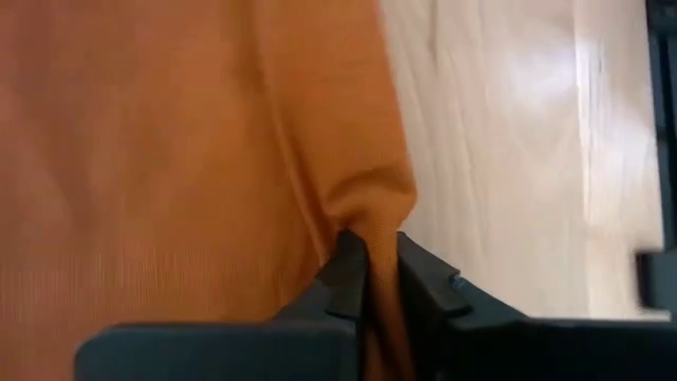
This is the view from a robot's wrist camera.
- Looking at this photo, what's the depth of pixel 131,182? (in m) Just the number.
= 0.104
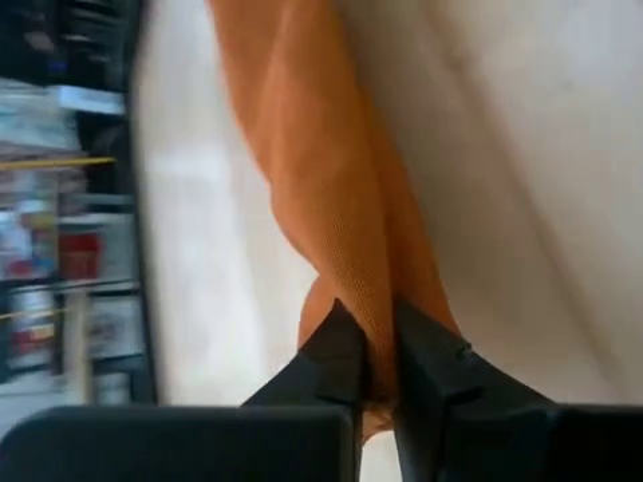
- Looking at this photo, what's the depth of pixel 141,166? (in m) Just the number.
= 0.609
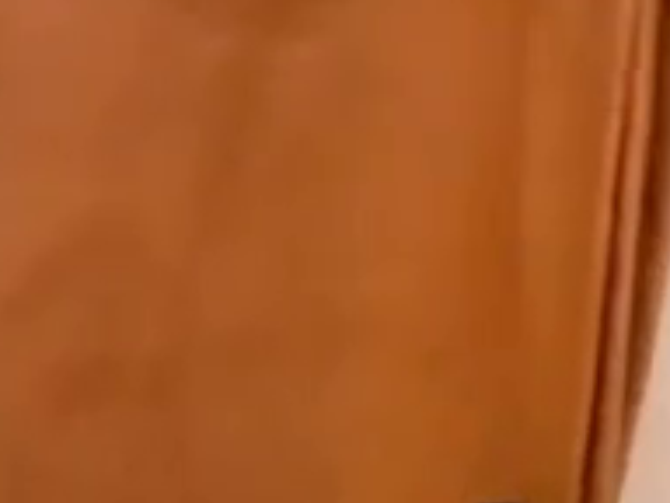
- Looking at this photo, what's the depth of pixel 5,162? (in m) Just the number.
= 0.163
